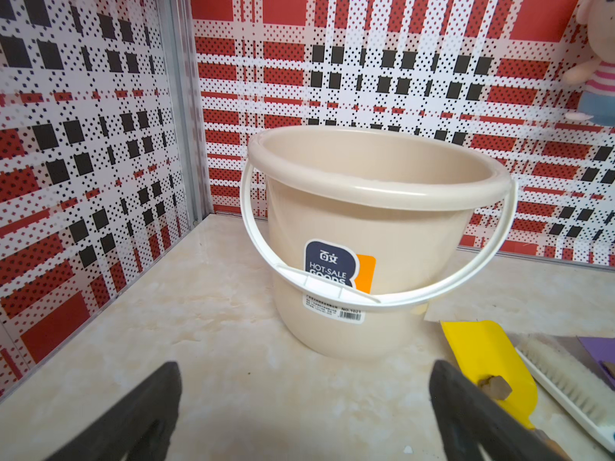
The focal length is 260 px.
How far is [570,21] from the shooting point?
355 mm

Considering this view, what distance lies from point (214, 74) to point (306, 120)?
0.563 feet

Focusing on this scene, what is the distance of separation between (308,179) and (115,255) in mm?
351

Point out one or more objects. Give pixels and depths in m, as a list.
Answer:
- yellow trowel [490, 359]: 0.267 m
- cream bucket [370, 239]: 0.169 m
- white brush [570, 383]: 0.243 m

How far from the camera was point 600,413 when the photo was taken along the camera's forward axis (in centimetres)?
22.3

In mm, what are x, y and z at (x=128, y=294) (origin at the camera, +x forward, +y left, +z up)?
(317, 221, -74)

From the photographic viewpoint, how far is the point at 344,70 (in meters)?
0.416

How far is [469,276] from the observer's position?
17.6 centimetres

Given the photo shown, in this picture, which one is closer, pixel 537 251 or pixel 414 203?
pixel 414 203

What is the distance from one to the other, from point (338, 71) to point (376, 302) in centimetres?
37.3

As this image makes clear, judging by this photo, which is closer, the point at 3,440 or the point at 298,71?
the point at 3,440

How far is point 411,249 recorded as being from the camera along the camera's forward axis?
0.169m

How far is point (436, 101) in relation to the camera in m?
0.423

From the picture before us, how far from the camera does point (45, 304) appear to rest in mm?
277

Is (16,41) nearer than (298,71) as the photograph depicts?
Yes

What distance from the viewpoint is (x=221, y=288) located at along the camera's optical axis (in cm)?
33.9

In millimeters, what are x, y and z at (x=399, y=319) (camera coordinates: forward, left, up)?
(209, -73, -66)

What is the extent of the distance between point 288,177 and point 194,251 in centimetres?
30.2
